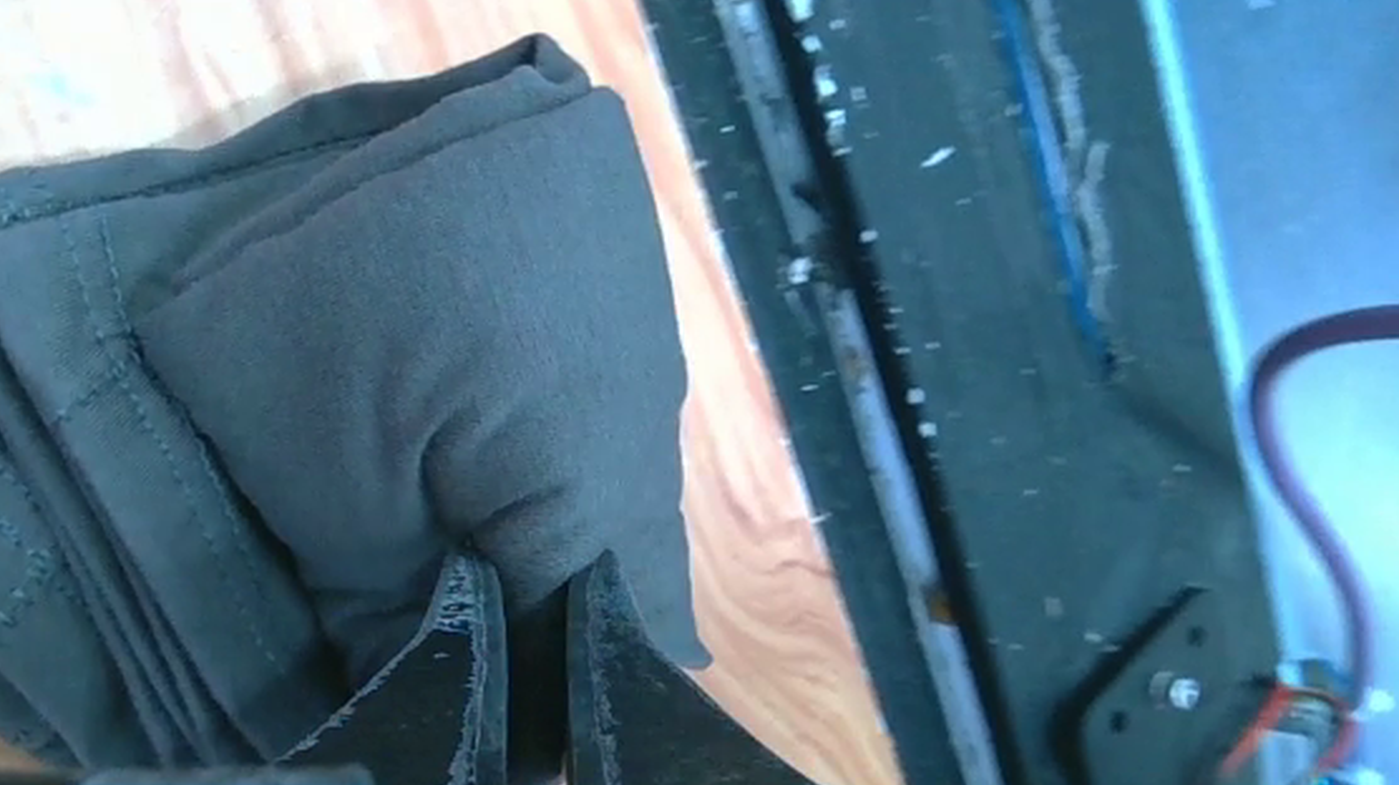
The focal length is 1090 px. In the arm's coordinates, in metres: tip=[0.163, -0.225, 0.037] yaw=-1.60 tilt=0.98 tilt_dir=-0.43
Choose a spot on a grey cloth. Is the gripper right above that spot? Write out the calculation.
Grey cloth: pixel (255, 366)
Where the gripper would land: (440, 547)
Offset right in the picture ≈ -0.040 m
Offset up in the picture ≈ 0.027 m
Picture right, in the arm's axes = (cos(yaw), sin(yaw)) = (cos(-1.60), sin(-1.60)) = (-0.029, -1.000)
Picture up, in the arm's axes = (-sin(yaw), cos(yaw)) = (1.000, -0.029)
Move = offset right × picture right + offset up × picture up = -0.040 × (-0.029, -1.000) + 0.027 × (1.000, -0.029) = (0.028, 0.039) m
Goal = tip + move = (0.163, -0.225) + (0.028, 0.039) = (0.191, -0.186) m
Length of the move = √(0.028² + 0.039²) = 0.048 m
Lined up (within 0.02 m)? 0.048 ≥ 0.02, so no
